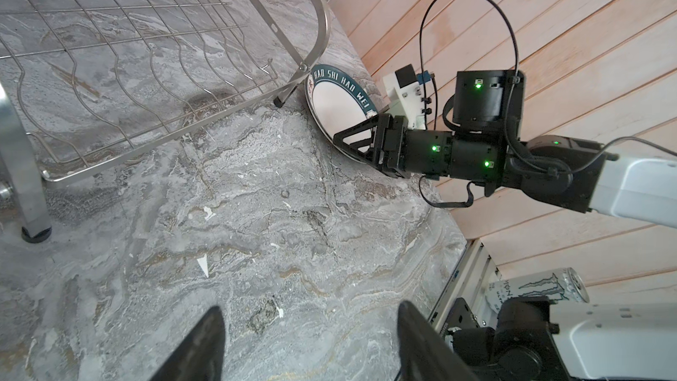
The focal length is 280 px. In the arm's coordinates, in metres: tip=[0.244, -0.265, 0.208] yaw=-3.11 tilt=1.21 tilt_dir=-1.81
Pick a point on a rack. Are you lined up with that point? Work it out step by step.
Rack: at (6, 118)
Spot straight below the gripper: (160, 364)
Gap right in the image ≈ -0.117 m
Gap up in the image ≈ 0.072 m
Image right, in the arm's axes = (cos(yaw), sin(yaw)) = (cos(-3.11), sin(-3.11)) = (-1.000, -0.032)
Image up, in the arm's axes = (-sin(yaw), cos(yaw)) = (0.032, -1.000)
Move = gap right * image right + gap up * image up = -0.117 * (-1.000, -0.032) + 0.072 * (0.032, -1.000) = (0.119, -0.068) m
Target = tip + move = (0.244, -0.265) + (0.119, -0.068) = (0.363, -0.333) m
Distance to move = sqrt(0.119^2 + (-0.068)^2) = 0.137 m
Lined up (within 0.02 m)? 0.137 >= 0.02, so no
